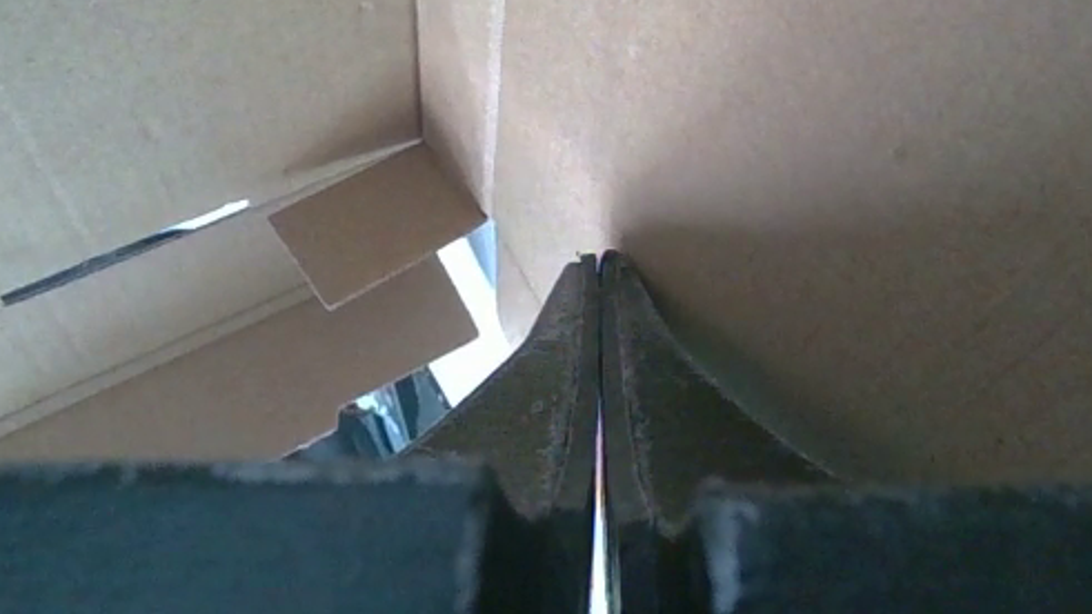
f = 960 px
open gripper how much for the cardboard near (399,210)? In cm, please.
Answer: Close to 4.0 centimetres.
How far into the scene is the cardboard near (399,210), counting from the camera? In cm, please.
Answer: About 22.3 centimetres from the camera.
